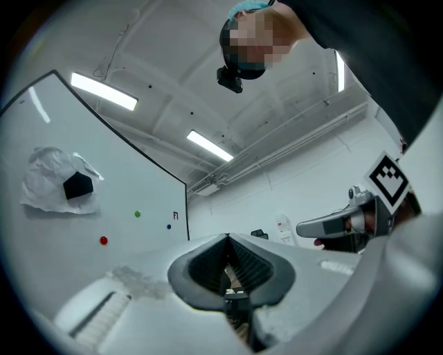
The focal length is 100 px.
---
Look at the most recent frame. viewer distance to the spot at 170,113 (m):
2.04
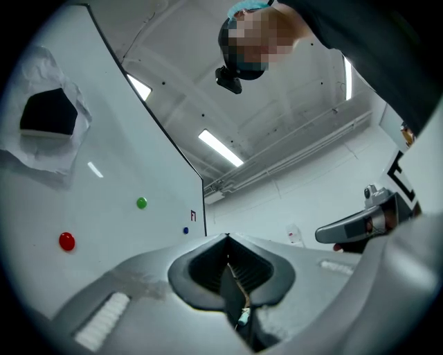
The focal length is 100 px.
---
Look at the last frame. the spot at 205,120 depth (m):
2.31
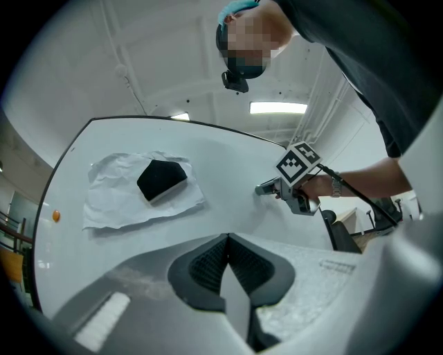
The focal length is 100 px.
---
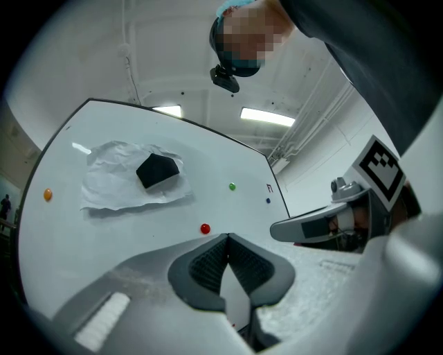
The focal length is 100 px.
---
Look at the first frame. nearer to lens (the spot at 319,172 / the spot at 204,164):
spot at 319,172
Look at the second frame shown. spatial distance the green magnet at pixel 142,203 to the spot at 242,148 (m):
3.19
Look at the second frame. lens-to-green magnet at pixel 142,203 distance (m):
0.25
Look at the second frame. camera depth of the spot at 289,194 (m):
2.75
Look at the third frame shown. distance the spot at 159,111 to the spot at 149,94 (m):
0.43
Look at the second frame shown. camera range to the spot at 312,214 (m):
2.15
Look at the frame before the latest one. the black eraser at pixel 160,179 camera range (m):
0.21
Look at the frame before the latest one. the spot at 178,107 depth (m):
1.95
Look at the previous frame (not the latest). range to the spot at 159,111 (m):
1.85
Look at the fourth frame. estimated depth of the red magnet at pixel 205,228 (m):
0.28
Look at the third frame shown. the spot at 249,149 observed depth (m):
0.49
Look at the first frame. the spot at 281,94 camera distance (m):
2.03
